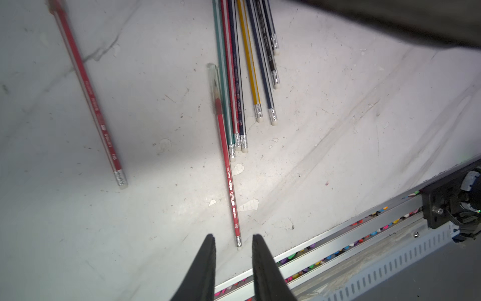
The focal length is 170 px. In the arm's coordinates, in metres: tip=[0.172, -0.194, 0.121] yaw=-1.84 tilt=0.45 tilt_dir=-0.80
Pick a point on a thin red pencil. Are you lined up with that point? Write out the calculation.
Thin red pencil: at (76, 58)
Going straight down, the gripper lands at: (215, 186)
Error right in the picture ≈ -0.124 m
Error up in the picture ≈ 0.123 m
Picture right, in the arm's axes = (cos(yaw), sin(yaw)) = (cos(-1.84), sin(-1.84)) = (-0.266, -0.964)
Picture up, in the arm's axes = (-sin(yaw), cos(yaw)) = (0.964, -0.266)
Move = error right × picture right + error up × picture up = -0.124 × (-0.266, -0.964) + 0.123 × (0.964, -0.266) = (0.152, 0.087) m
New position = tip + move = (0.172, -0.194) + (0.152, 0.087) = (0.324, -0.107) m
Length of the move = √(0.152² + 0.087²) = 0.175 m
Lined up (within 0.02 m)? 0.175 ≥ 0.02, so no
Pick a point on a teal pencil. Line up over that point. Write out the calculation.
Teal pencil: at (218, 17)
Going straight down, the gripper lands at: (215, 186)
Error right in the picture ≈ 0.005 m
Error up in the picture ≈ 0.170 m
Picture right, in the arm's axes = (cos(yaw), sin(yaw)) = (cos(-1.84), sin(-1.84)) = (-0.266, -0.964)
Picture up, in the arm's axes = (-sin(yaw), cos(yaw)) = (0.964, -0.266)
Move = error right × picture right + error up × picture up = 0.005 × (-0.266, -0.964) + 0.170 × (0.964, -0.266) = (0.163, -0.050) m
New position = tip + move = (0.172, -0.194) + (0.163, -0.050) = (0.335, -0.244) m
Length of the move = √(0.163² + (-0.050)²) = 0.170 m
Lined up to begin with (within 0.02 m)? 0.170 ≥ 0.02, so no
